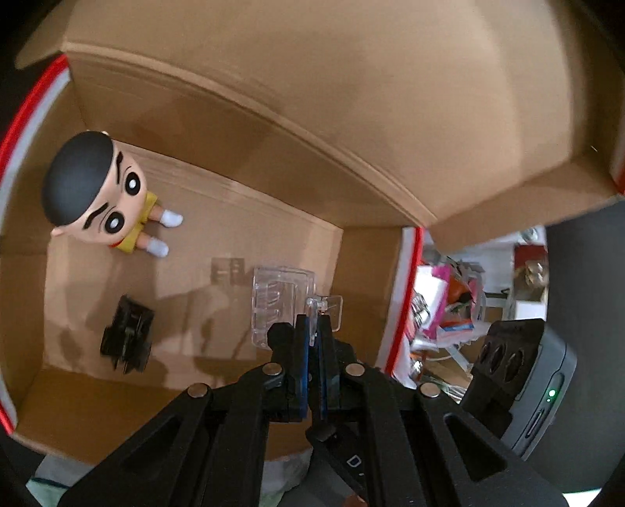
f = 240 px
Depth-wise, the black toy located at (127, 337) or the spot at (270, 185): which comes first?
the black toy located at (127, 337)
the camera and the cardboard box located at (351, 163) less than 35 cm apart? Reply YES or NO.
YES
What is the distance between the camera and the spot at (183, 123)?
around 11.3 cm
